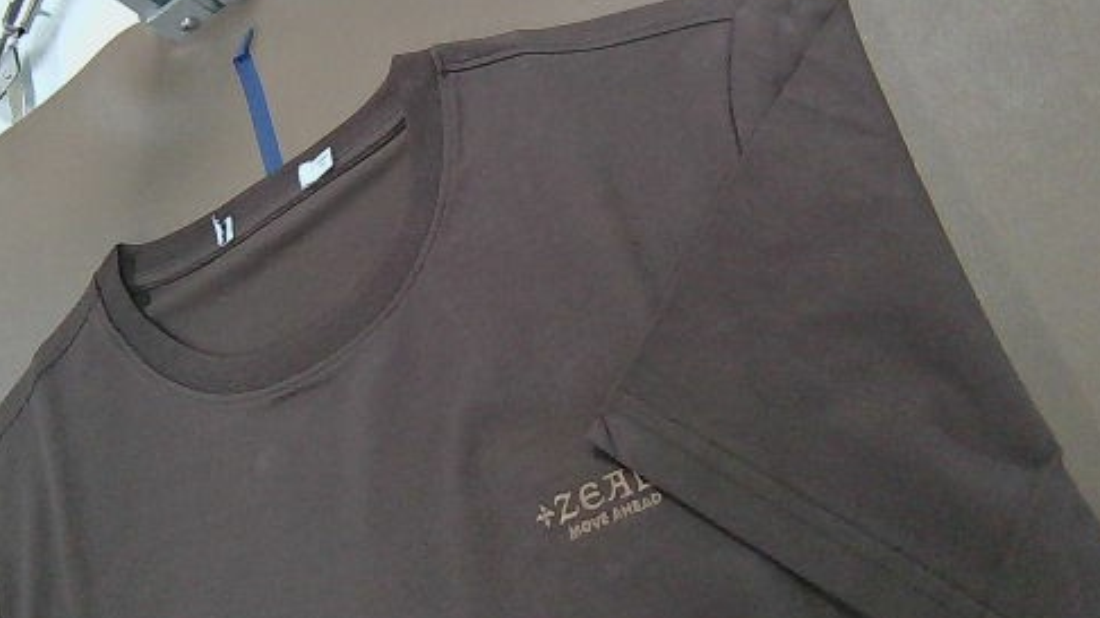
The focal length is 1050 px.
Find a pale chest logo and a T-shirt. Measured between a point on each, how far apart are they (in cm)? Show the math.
Pale chest logo: at (616, 494), depth ≈ 36.2 cm
T-shirt: at (566, 460), depth ≈ 37.5 cm
Difference across the image ≈ 1.9 cm
Depth difference = 37.5 − 36.2 = 1.3 cm
Distance = √(difference across the image² + depth difference²) = √(1.9² + 1.3²) = 2.3 cm
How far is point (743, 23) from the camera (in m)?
0.39
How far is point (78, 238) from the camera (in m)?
0.54
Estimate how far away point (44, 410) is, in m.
0.51
